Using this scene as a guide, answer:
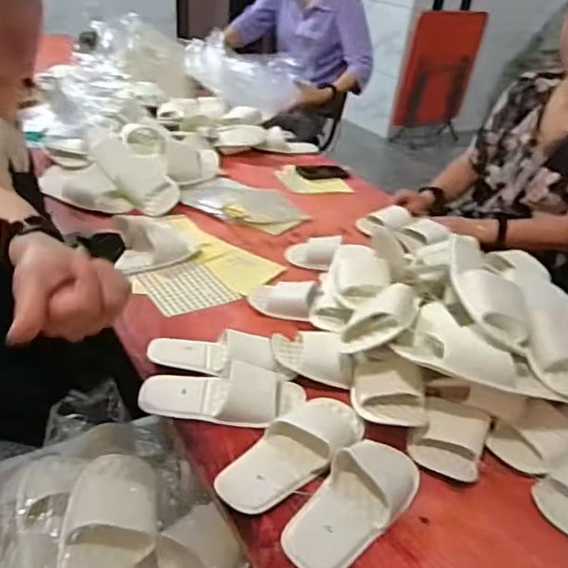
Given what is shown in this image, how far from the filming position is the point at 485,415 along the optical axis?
2.669 feet

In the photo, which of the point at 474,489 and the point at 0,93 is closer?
the point at 474,489

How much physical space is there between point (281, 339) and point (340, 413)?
6.87 inches

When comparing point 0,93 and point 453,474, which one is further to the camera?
point 0,93

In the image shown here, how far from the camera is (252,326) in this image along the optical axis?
1.026 meters

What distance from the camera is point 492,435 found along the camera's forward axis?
829mm

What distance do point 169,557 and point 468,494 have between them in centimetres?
39.4

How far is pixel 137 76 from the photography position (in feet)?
7.139

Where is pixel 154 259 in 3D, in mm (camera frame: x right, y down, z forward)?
(-264, -40, 1164)

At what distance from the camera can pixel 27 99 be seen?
6.628 ft

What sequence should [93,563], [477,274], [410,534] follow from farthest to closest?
[477,274] → [410,534] → [93,563]

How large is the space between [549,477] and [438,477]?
14.8cm

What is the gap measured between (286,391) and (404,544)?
0.285 m

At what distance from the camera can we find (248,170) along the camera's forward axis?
6.107ft

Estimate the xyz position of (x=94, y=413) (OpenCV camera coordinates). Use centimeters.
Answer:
(-26.6, 18.6, 77.3)

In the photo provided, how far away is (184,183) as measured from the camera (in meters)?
1.527

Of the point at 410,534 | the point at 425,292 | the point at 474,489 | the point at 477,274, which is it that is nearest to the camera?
the point at 410,534

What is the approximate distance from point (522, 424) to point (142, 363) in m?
0.587

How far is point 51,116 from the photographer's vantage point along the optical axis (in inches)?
74.02

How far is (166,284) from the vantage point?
1.113m

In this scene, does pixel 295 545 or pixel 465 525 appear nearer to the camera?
pixel 295 545

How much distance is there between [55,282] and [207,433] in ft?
1.404

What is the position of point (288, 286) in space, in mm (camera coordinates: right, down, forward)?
(8, 14, 1088)
